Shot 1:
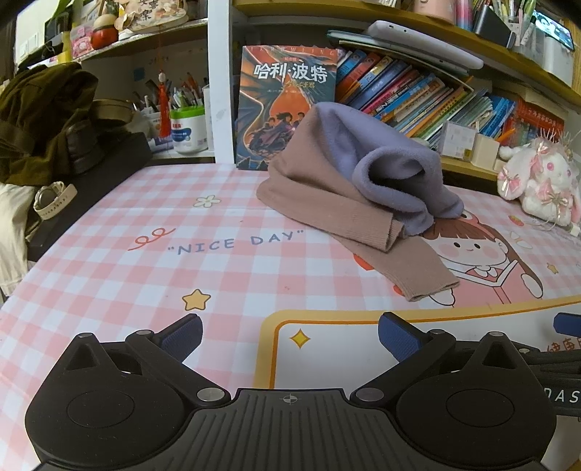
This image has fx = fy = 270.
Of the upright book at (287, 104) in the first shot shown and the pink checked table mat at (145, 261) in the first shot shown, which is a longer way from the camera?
The upright book

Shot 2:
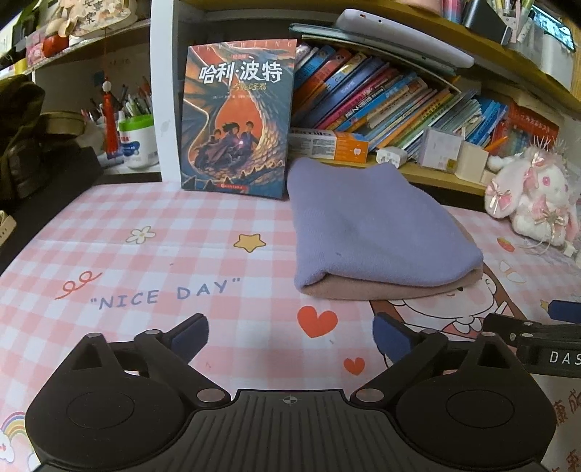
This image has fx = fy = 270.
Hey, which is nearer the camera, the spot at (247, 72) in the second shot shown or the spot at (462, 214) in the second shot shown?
The spot at (247, 72) in the second shot shown

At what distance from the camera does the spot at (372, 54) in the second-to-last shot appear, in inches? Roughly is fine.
16 inches

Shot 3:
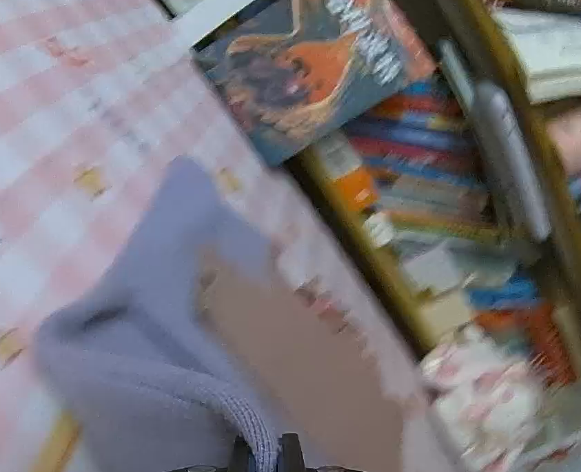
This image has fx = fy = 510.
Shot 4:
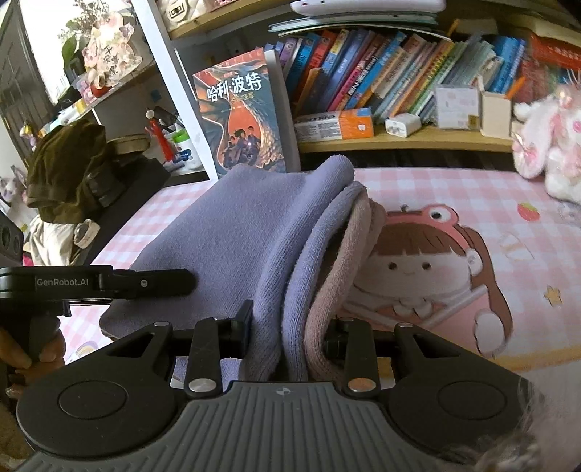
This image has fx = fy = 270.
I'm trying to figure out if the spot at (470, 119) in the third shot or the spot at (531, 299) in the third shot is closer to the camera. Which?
The spot at (470, 119) in the third shot

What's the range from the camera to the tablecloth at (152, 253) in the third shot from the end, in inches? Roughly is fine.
11 inches

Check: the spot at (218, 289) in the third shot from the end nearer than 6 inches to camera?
No

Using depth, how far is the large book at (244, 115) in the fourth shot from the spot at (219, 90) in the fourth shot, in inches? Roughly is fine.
3 inches

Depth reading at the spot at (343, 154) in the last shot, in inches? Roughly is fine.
18 inches

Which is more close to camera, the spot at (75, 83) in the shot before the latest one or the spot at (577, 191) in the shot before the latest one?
The spot at (75, 83) in the shot before the latest one

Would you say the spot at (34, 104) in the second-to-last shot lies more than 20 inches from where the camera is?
No

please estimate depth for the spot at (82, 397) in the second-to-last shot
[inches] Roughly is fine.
8 inches

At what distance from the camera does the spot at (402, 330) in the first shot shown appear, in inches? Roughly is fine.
4 inches

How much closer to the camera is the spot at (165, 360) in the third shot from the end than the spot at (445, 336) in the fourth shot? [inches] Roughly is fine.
5 inches

